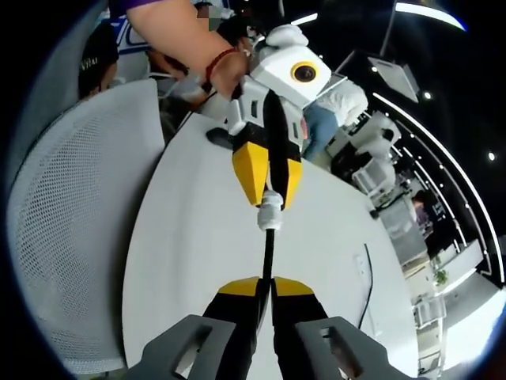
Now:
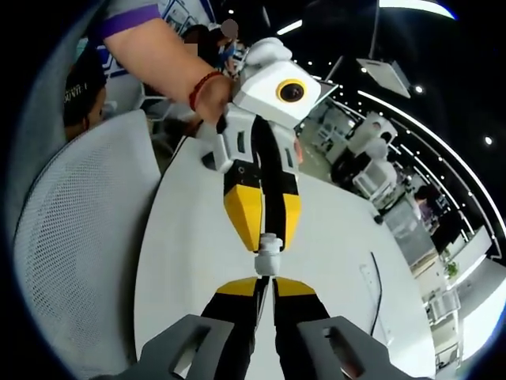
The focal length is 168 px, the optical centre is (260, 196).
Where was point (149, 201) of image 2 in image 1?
[150, 170]
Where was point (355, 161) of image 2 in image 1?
[356, 157]
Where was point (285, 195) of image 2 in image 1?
[289, 160]
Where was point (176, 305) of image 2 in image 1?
[169, 272]
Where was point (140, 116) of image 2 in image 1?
[151, 85]
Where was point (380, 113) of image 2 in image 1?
[386, 114]
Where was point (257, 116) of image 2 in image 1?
[270, 91]
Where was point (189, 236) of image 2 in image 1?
[188, 204]
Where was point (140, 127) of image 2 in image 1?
[150, 94]
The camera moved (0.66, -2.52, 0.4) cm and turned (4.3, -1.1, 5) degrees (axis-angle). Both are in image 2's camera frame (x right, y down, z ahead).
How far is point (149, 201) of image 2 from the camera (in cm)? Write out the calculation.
Same point in image 1: (150, 170)
Lens distortion: too large to triangulate
Depth ≈ 29.4 cm
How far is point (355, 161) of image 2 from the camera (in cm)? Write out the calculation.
Same point in image 1: (356, 157)
Lens distortion: too large to triangulate
Depth ≈ 277.4 cm
